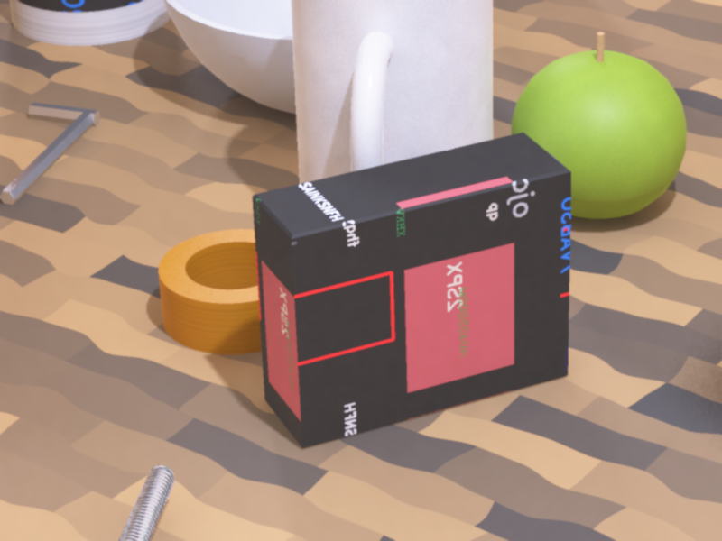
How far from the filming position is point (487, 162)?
0.672 meters

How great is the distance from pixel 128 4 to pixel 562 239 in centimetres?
31.9

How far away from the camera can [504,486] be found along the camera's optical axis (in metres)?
0.652

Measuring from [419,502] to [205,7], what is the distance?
1.042 ft

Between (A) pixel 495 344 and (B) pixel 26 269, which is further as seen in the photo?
(B) pixel 26 269

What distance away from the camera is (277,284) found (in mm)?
657

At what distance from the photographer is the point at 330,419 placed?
2.200ft

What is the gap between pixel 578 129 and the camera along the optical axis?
75.8 cm

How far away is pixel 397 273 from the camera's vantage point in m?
0.657

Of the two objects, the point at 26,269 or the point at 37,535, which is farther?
the point at 26,269

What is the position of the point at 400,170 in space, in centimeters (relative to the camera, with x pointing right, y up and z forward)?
(1.2, 3.0, 66.9)

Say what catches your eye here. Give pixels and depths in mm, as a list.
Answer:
- hex key (55, 148): 842 mm

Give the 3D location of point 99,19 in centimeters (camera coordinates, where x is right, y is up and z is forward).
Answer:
(-10.8, 10.4, 93.3)

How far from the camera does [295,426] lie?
0.672 m

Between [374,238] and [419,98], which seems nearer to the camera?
[374,238]

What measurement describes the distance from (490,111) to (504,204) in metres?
0.100

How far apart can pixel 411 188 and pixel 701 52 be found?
0.289 meters

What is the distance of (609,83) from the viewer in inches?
30.00
